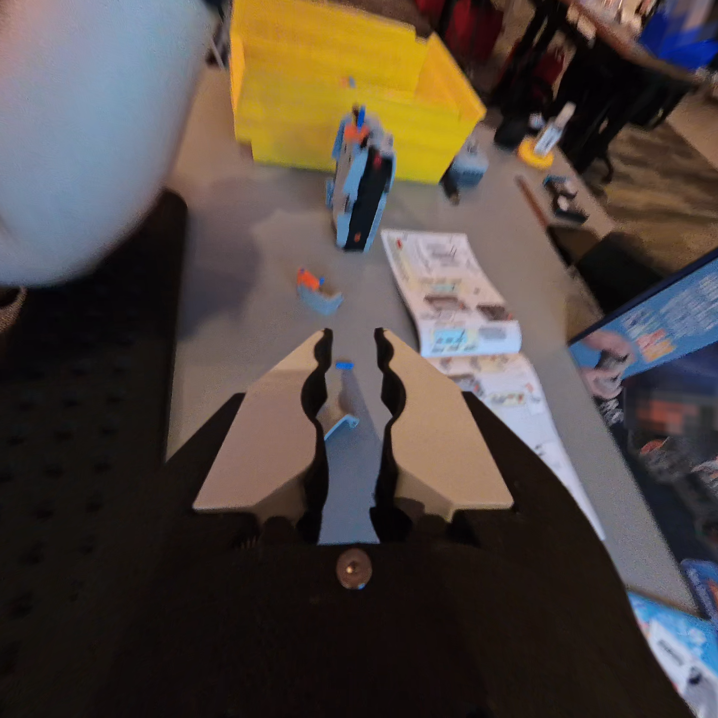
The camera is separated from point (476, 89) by 254.3cm.
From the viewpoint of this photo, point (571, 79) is 203.5cm away.
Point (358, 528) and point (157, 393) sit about 17.5cm from each other.
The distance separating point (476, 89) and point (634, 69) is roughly 133.0cm.
